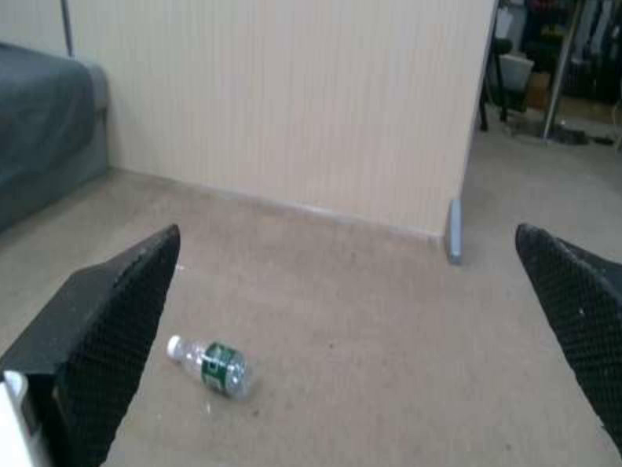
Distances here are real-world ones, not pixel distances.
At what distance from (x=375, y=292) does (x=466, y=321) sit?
230 millimetres

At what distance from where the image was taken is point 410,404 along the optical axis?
2.357 feet

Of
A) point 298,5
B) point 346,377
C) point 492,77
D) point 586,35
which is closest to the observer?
point 346,377

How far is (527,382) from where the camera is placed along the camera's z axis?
2.603 ft

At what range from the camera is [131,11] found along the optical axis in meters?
1.26

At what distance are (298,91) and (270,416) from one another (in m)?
0.82

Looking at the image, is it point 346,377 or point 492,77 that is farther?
point 492,77

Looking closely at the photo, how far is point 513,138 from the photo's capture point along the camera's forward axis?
2.59 meters

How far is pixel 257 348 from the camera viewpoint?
801 mm

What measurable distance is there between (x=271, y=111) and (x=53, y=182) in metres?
0.70

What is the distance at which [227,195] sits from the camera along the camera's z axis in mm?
1387

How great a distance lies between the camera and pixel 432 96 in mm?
1158

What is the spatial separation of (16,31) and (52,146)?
19.68 inches

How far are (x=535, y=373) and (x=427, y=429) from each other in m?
0.31

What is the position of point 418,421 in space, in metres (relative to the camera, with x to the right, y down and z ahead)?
(0.194, 0.255, 0.687)

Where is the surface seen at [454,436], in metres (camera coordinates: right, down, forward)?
(0.253, 0.269, 0.669)

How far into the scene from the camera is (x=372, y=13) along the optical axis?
3.656 feet

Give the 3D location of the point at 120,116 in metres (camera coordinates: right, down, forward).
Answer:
(-0.700, -0.322, 1.404)

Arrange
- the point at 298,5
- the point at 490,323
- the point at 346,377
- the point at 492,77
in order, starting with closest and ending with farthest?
the point at 346,377
the point at 490,323
the point at 298,5
the point at 492,77

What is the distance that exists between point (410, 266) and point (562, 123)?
2.70 m

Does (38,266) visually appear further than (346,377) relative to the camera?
Yes

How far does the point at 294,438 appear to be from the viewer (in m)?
0.64

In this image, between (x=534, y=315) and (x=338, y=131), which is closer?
(x=534, y=315)
